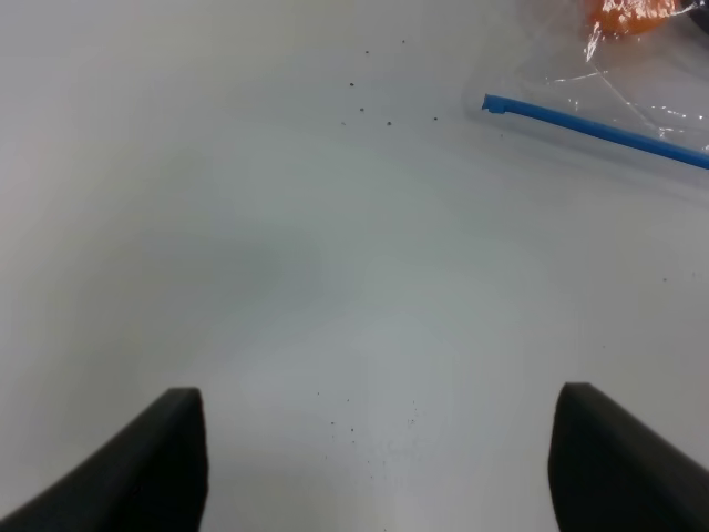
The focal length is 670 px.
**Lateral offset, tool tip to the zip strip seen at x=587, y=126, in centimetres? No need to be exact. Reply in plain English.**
The left-right offset of the zip strip seen at x=587, y=126 with respect to the end effector is 16 centimetres right.

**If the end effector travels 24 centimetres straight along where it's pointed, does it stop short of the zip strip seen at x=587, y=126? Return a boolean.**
true

